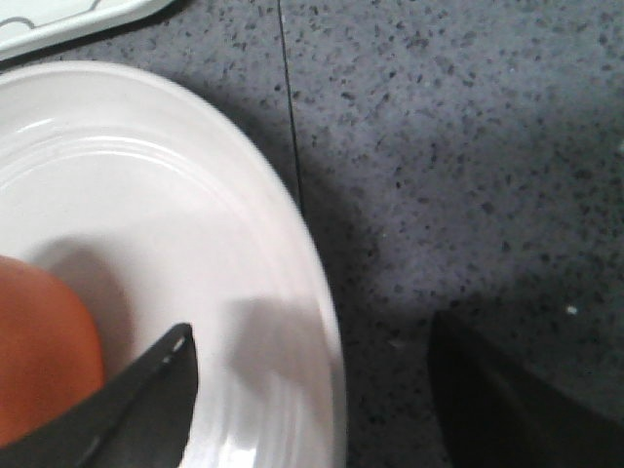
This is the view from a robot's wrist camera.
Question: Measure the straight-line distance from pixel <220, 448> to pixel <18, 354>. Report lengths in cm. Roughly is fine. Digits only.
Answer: 6

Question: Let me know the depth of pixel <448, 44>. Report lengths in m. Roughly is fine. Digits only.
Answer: 0.14

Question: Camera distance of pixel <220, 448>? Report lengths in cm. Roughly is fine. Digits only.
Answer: 13

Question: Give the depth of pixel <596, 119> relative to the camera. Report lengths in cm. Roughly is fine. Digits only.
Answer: 13

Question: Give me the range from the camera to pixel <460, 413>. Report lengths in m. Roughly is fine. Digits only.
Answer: 0.10

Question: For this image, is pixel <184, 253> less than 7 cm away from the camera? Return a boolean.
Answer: False

